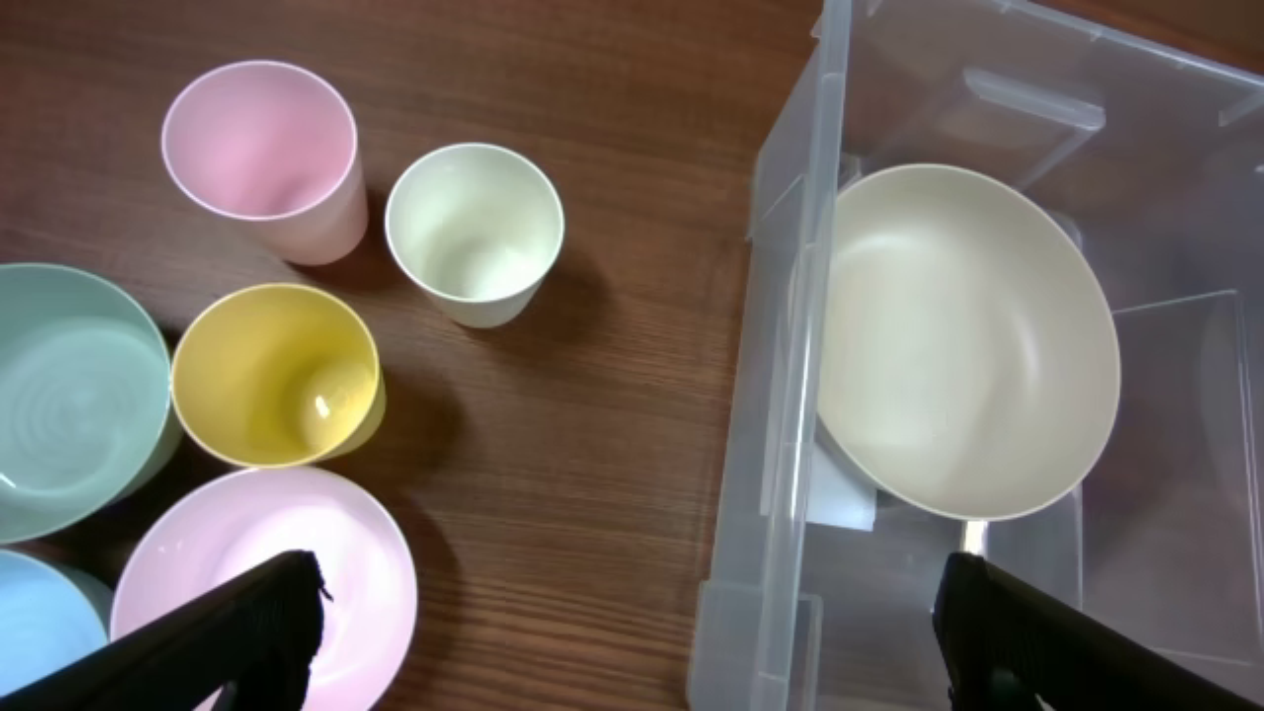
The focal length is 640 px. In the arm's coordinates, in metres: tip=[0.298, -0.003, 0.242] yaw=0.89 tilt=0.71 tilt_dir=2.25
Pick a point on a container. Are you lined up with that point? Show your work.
Container: at (998, 87)
Where the gripper would land if it went straight down: (541, 532)
Error right in the image ≈ 0.229 m
Error up in the image ≈ 0.235 m
Image right, in the arm's axes = (cos(yaw), sin(yaw)) = (cos(0.89), sin(0.89)) = (0.629, 0.777)
Image up, in the arm's axes = (-sin(yaw), cos(yaw)) = (-0.777, 0.629)
Move = error right · image right + error up · image up = 0.229 · (0.629, 0.777) + 0.235 · (-0.777, 0.629) = (-0.039, 0.326) m
New position = tip + move = (0.298, -0.003) + (-0.039, 0.326) = (0.259, 0.323) m
Distance to move = √((-0.039)² + 0.326²) = 0.328 m
Lined up (within 0.02 m)? 0.328 ≥ 0.02, so no
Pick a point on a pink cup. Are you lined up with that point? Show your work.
Pink cup: at (261, 147)
Where the gripper would land if it went straight down: (541, 532)
Error right in the image ≈ -0.152 m
Error up in the image ≈ 0.189 m
Image right, in the arm's axes = (cos(yaw), sin(yaw)) = (cos(0.89), sin(0.89)) = (0.629, 0.777)
Image up, in the arm's axes = (-sin(yaw), cos(yaw)) = (-0.777, 0.629)
Move = error right · image right + error up · image up = -0.152 · (0.629, 0.777) + 0.189 · (-0.777, 0.629) = (-0.242, 0.001) m
New position = tip + move = (0.298, -0.003) + (-0.242, 0.001) = (0.056, -0.002) m
Distance to move = √((-0.242)² + 0.001²) = 0.242 m
Lined up (within 0.02 m)? 0.242 ≥ 0.02, so no
